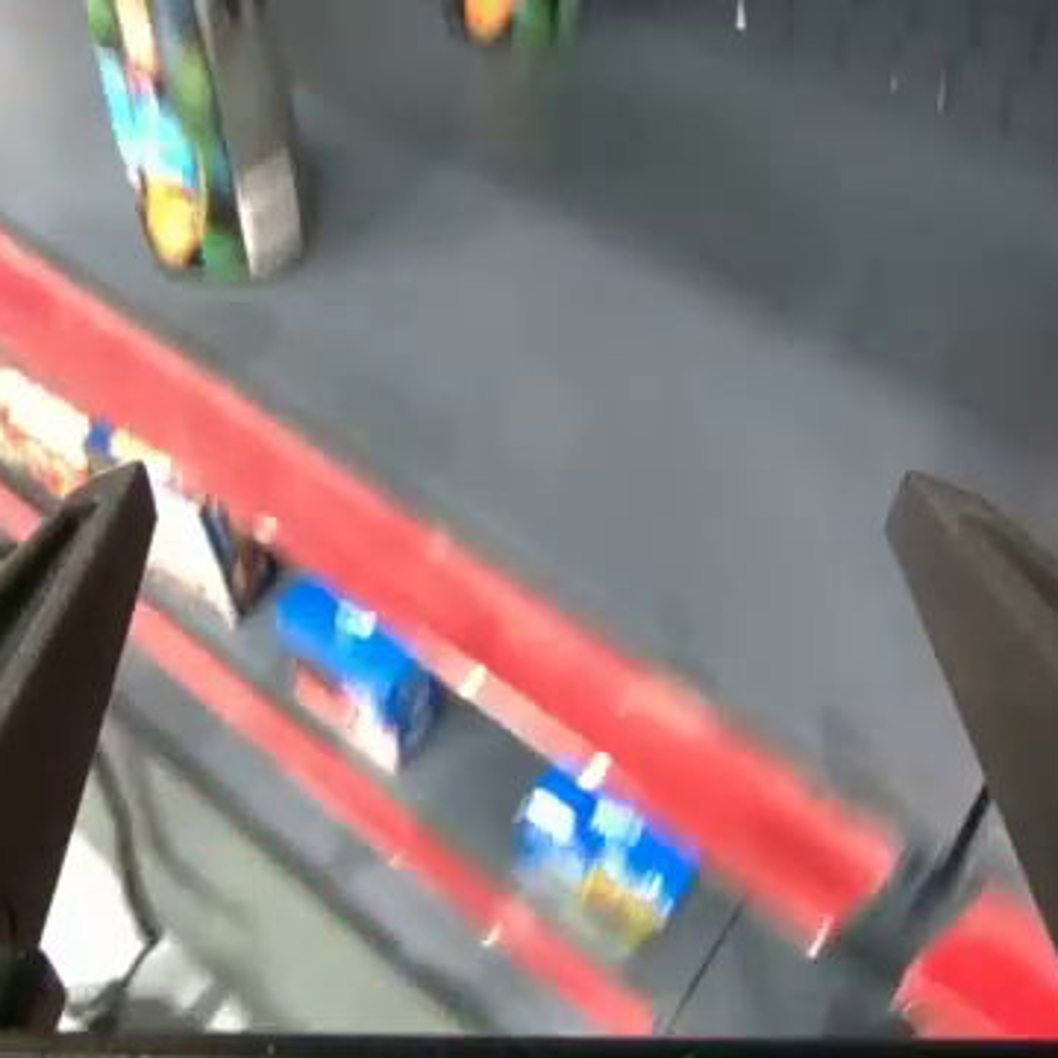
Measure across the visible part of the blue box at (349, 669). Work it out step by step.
True size ≈ 12.0 cm
Edge pixels: (279, 599), (418, 738)
Apparent size = √((418 − 279)² + (738 − 599)²) = 197 px
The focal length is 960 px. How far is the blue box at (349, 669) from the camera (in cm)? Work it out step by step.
Depth = focal length × true size / apparent size = 960 × 12.0 / 197 = 58.5 cm
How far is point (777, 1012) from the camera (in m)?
0.54
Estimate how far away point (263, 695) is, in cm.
64.7
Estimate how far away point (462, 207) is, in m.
0.38
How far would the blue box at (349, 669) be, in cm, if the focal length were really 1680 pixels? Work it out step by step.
Depth = focal length × true size / apparent size = 1680 × 12.0 / 197 = 102.3 cm
